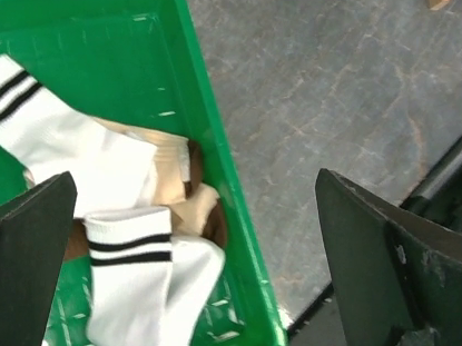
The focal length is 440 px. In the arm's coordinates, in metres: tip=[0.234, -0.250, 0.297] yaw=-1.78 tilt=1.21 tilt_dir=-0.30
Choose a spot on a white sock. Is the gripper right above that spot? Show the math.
White sock: at (51, 137)
Going straight down, the gripper lands at: (137, 235)
Error right in the picture ≈ -0.078 m
Error up in the picture ≈ 0.085 m
Picture right, in the arm's axes = (cos(yaw), sin(yaw)) = (cos(-1.78), sin(-1.78)) = (-0.208, -0.978)
Picture up, in the arm's axes = (-sin(yaw), cos(yaw)) = (0.978, -0.208)
Move = error right × picture right + error up × picture up = -0.078 × (-0.208, -0.978) + 0.085 × (0.978, -0.208) = (0.099, 0.059) m
Target = tip + move = (0.234, -0.250) + (0.099, 0.059) = (0.333, -0.191) m
Distance to move = √(0.099² + 0.059²) = 0.115 m
Lined up (within 0.02 m)? 0.115 ≥ 0.02, so no
